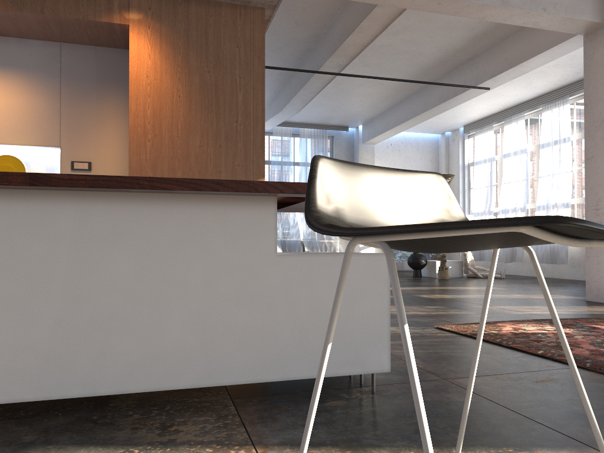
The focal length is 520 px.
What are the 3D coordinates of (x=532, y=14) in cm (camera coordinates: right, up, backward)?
(240, 257, -601)

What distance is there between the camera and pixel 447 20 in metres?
7.59

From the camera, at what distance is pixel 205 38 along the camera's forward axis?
4266mm

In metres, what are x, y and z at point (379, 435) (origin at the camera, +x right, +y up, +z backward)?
(0.20, -0.72, -1.91)

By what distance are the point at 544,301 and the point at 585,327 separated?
235 centimetres

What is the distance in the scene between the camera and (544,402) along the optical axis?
7.57 ft

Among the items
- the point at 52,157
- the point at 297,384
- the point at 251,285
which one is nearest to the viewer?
the point at 251,285

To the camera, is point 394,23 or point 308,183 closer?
point 308,183

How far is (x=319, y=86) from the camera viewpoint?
9101 millimetres

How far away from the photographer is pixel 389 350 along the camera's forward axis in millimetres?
2428

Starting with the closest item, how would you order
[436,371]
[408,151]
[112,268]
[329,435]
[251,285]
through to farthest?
[329,435] < [112,268] < [251,285] < [436,371] < [408,151]

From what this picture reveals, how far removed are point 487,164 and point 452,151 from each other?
174 centimetres

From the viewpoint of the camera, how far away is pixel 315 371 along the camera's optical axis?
232 centimetres

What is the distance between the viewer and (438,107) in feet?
34.1

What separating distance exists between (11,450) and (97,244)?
77cm

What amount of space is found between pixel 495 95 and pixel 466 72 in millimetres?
2355

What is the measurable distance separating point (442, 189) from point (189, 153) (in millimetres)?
3565

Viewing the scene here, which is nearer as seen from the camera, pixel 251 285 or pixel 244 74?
pixel 251 285

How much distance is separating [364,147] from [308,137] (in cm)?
157

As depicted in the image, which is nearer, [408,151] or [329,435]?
[329,435]

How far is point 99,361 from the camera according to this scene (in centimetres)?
205

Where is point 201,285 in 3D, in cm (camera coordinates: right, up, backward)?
(-51, -20, -217)

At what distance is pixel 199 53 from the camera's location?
4.25m
